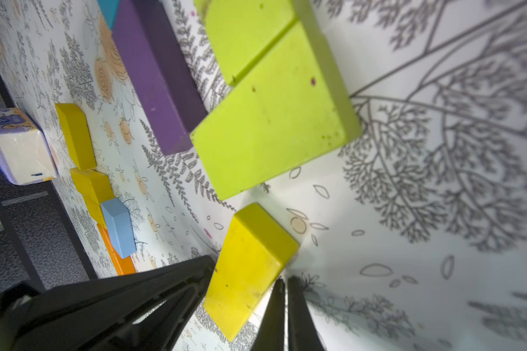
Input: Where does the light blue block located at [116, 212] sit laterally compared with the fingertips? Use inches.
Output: Left 6.9 in.
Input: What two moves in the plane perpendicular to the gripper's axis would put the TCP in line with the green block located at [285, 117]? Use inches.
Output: Right 0.0 in and up 3.0 in.
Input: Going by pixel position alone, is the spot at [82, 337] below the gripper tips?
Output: Yes.
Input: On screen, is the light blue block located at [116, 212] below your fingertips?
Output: No.
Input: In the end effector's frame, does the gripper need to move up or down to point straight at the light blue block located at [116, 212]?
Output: Down.
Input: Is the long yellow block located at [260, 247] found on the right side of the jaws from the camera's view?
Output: No.
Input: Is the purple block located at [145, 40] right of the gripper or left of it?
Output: Left.
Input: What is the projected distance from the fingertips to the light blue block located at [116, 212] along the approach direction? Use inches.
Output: 4.0 in.
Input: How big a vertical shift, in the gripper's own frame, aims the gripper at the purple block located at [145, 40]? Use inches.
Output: Up 3.9 in.
